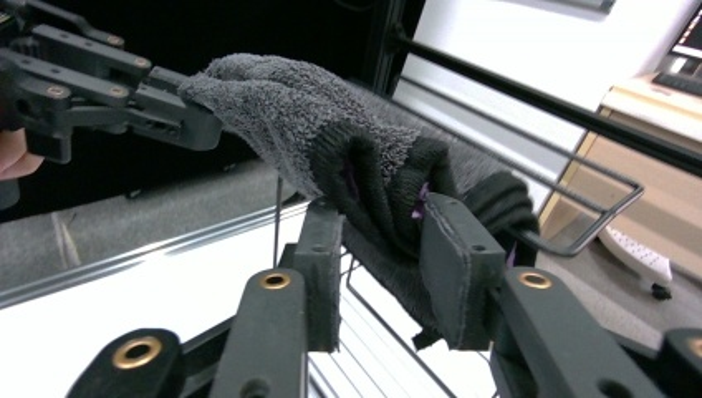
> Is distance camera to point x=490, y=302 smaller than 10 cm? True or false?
True
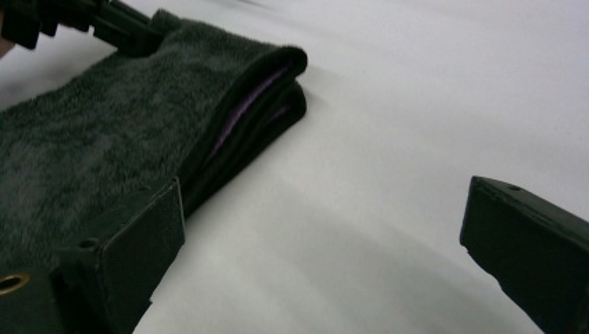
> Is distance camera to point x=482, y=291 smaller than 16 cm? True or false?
True
